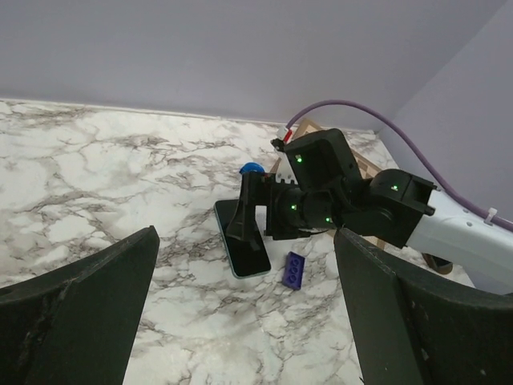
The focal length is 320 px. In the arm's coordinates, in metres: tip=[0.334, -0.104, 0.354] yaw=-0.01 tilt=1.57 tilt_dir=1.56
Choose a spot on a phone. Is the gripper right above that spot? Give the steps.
Phone: at (248, 258)
Where the gripper would land: (142, 370)
Error right in the picture ~ 0.133 m
Error up in the picture ~ 0.177 m
Picture right, in the arm's axes = (cos(yaw), sin(yaw)) = (cos(-0.01), sin(-0.01)) = (1.000, -0.010)
Picture up, in the arm's axes = (-sin(yaw), cos(yaw)) = (0.010, 1.000)
Move = error right * picture right + error up * picture up = 0.133 * (1.000, -0.010) + 0.177 * (0.010, 1.000) = (0.135, 0.176) m
Target = tip + move = (0.334, -0.104) + (0.135, 0.176) = (0.469, 0.072) m
Length of the move = sqrt(0.135**2 + 0.176**2) = 0.222 m
Lined up (within 0.02 m)? 0.222 >= 0.02, so no
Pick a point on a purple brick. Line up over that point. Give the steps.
Purple brick: at (294, 265)
Where the gripper would land: (142, 370)
Error right in the picture ~ 0.219 m
Error up in the picture ~ 0.181 m
Picture right, in the arm's axes = (cos(yaw), sin(yaw)) = (cos(-0.01), sin(-0.01)) = (1.000, -0.010)
Picture up, in the arm's axes = (-sin(yaw), cos(yaw)) = (0.010, 1.000)
Move = error right * picture right + error up * picture up = 0.219 * (1.000, -0.010) + 0.181 * (0.010, 1.000) = (0.221, 0.179) m
Target = tip + move = (0.334, -0.104) + (0.221, 0.179) = (0.555, 0.075) m
Length of the move = sqrt(0.221**2 + 0.179**2) = 0.284 m
Lined up already (within 0.02 m)? 0.284 >= 0.02, so no
